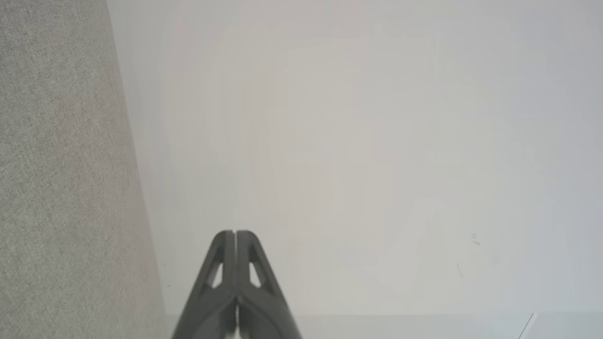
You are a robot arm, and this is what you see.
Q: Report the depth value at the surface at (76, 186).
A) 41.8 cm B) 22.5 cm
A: B) 22.5 cm
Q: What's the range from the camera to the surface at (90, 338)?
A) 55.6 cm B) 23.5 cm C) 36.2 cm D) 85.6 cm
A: B) 23.5 cm
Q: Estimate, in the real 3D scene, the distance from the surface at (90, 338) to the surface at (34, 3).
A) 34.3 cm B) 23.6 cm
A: B) 23.6 cm
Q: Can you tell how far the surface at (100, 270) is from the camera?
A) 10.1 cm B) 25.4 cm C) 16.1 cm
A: B) 25.4 cm
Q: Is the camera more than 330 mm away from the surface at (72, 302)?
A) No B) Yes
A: A) No
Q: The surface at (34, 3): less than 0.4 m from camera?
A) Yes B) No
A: A) Yes
